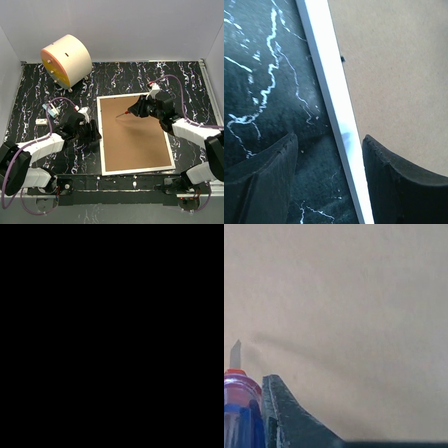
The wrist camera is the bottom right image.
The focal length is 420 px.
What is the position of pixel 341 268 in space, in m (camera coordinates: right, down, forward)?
(0.002, -0.040, 0.254)

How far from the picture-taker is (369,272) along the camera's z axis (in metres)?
0.248

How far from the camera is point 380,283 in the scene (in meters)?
0.244

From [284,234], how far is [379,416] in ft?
0.430

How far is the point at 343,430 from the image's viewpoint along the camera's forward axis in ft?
0.771

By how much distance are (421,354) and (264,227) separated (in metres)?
0.134

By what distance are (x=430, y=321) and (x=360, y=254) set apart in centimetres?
5.7

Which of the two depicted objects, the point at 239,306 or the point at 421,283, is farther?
the point at 239,306

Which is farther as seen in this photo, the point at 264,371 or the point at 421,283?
the point at 264,371

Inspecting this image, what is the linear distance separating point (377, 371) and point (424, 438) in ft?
0.136

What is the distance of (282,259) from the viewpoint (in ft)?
0.887

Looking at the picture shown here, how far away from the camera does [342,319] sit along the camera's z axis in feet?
0.812

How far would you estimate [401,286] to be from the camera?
9.44 inches

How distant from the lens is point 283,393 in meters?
0.120

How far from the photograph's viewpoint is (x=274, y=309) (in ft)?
0.869

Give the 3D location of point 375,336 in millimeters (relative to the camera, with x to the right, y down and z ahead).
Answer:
(20, 0, 239)

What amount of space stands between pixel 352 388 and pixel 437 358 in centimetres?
4.7

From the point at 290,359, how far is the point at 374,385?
53mm

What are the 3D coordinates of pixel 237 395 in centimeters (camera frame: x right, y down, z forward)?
(-3.4, 2.0, 14.0)

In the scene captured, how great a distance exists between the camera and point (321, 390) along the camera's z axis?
0.799 feet
